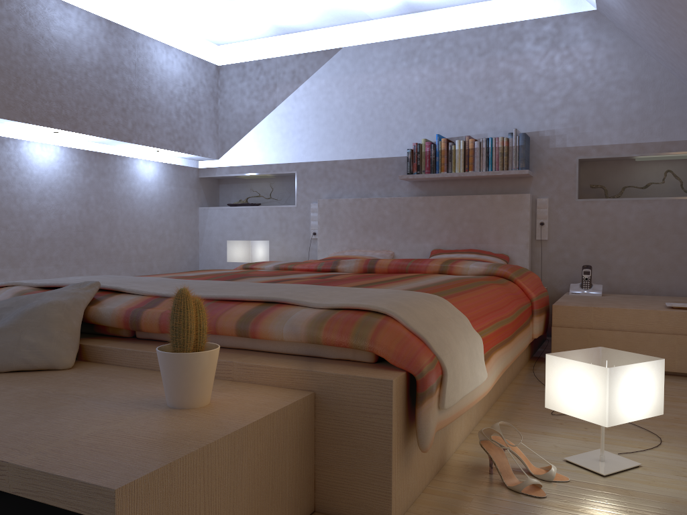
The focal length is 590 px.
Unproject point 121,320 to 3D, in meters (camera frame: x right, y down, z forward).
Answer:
(-0.70, 0.20, 1.88)

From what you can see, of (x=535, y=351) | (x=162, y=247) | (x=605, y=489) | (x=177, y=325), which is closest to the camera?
(x=177, y=325)

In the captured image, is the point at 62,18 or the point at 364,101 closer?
the point at 62,18

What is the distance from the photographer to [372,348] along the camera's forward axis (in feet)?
4.97

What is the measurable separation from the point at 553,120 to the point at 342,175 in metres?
1.63

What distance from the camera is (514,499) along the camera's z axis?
5.18 feet

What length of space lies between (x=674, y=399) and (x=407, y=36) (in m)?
3.16

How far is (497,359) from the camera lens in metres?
2.21

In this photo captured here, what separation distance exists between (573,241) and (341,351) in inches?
115

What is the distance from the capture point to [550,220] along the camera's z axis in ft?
13.5

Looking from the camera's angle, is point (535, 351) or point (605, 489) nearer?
point (605, 489)

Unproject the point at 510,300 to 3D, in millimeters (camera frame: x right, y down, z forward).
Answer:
(751, 192, 2679)

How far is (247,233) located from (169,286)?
3055 millimetres

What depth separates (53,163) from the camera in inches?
159

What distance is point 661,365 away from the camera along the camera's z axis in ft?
5.82

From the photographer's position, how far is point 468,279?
2.84 metres

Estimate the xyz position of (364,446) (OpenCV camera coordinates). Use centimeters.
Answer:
(5, 46, 144)

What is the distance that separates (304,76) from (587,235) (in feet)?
8.38

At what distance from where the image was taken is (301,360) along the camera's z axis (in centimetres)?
161

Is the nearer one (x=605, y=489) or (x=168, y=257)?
(x=605, y=489)

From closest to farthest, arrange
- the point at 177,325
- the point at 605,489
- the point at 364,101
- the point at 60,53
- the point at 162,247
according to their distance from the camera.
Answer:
the point at 177,325 → the point at 605,489 → the point at 60,53 → the point at 364,101 → the point at 162,247

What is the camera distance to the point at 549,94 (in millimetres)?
4093

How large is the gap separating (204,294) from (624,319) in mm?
2234
